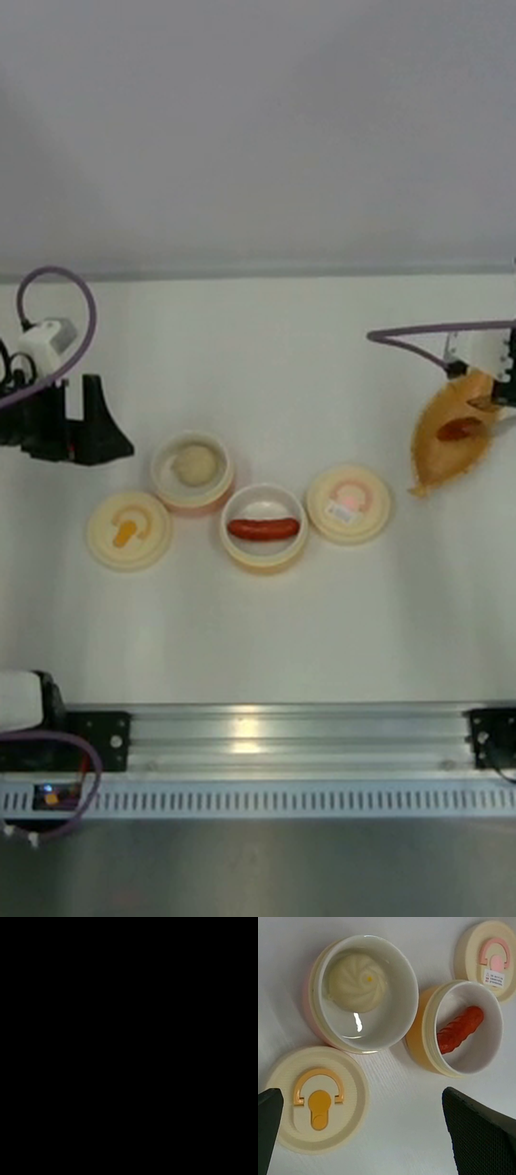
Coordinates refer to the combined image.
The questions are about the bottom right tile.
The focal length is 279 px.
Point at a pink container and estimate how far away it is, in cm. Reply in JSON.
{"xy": [368, 1030], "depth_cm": 31.2}
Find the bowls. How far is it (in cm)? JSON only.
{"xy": [365, 939], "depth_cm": 26.0}
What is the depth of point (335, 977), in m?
0.265
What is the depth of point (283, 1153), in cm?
29.4
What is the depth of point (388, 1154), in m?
0.350
